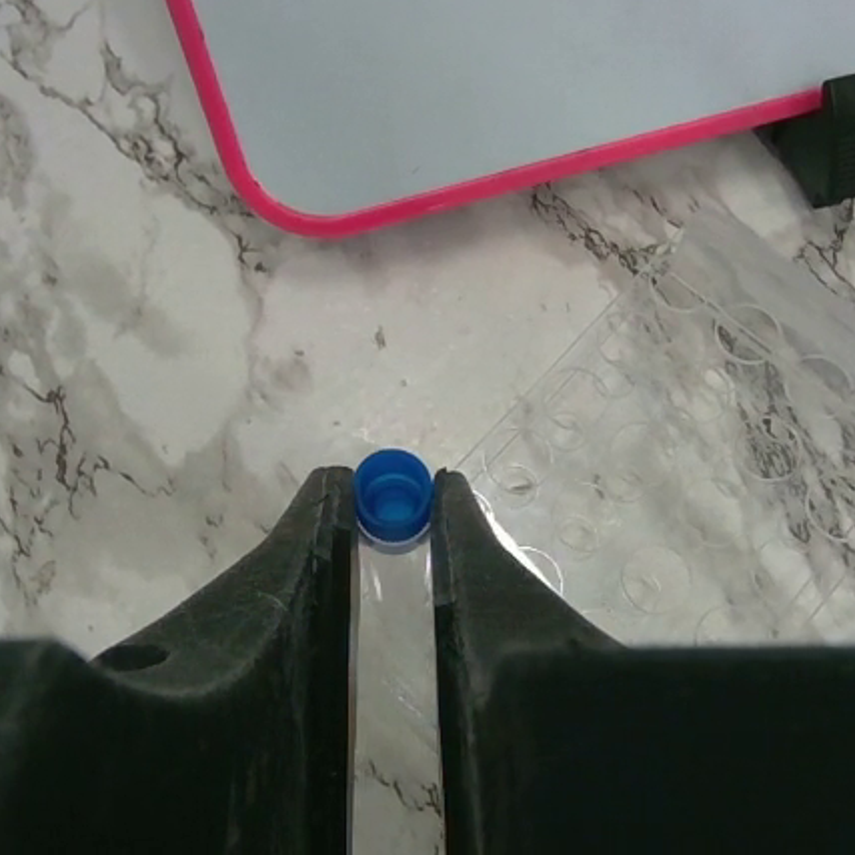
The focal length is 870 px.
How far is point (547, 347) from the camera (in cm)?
23.2
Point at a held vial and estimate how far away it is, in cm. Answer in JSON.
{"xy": [393, 495], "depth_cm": 13.3}
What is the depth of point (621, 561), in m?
0.212
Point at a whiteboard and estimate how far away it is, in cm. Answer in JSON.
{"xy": [695, 15], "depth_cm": 21.2}
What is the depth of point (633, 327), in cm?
23.2
